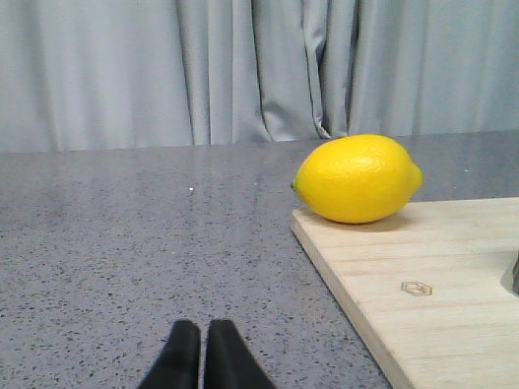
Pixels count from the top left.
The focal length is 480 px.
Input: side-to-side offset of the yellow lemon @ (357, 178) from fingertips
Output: For the yellow lemon @ (357, 178): 110 mm to the right.
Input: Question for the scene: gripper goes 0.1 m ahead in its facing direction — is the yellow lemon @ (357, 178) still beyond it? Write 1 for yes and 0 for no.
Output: 1
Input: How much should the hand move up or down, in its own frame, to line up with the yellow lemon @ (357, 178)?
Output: The up/down offset of the yellow lemon @ (357, 178) from the tool axis, in the tool frame, is 22 mm down.
